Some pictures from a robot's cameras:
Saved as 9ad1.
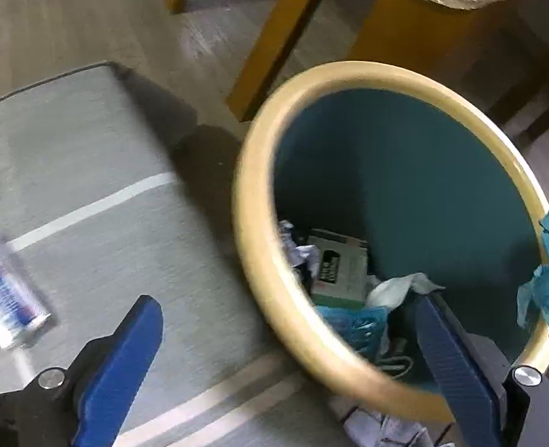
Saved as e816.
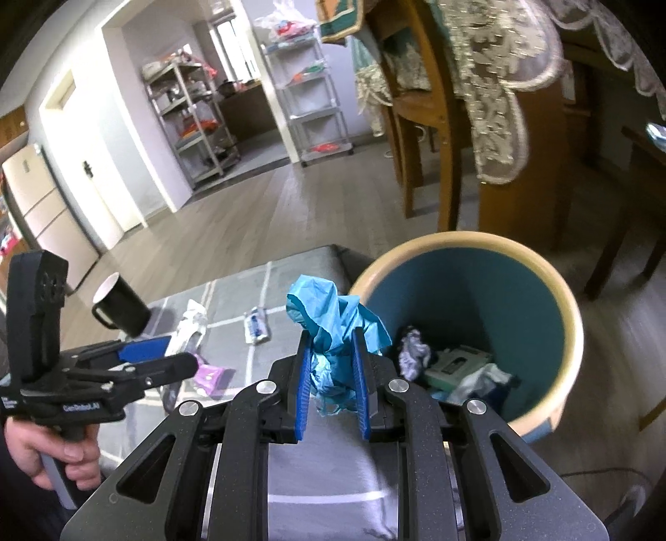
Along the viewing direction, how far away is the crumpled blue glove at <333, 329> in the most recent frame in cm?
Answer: about 13 cm
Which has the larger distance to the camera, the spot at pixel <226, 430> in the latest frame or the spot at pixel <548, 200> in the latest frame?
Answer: the spot at pixel <548, 200> in the latest frame
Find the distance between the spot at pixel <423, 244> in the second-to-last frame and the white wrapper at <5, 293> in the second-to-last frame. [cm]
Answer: about 38 cm
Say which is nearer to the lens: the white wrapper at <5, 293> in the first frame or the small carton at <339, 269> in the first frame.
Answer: the white wrapper
